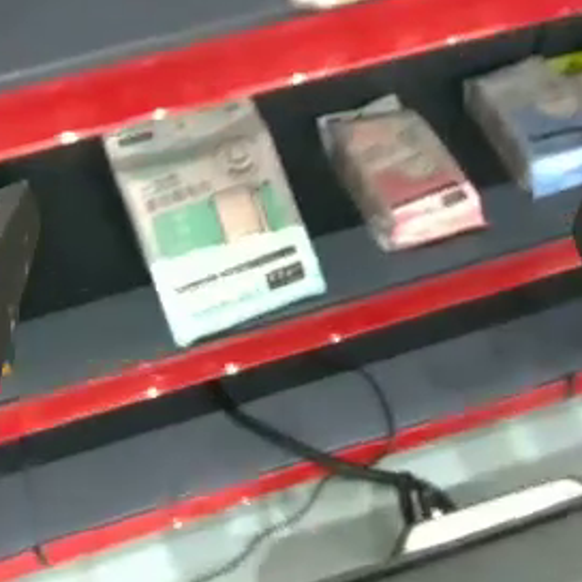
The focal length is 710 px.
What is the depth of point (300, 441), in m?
1.020
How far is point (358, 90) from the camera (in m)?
0.871
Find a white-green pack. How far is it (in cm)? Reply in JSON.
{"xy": [227, 251], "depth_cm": 72.0}
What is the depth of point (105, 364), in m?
0.710
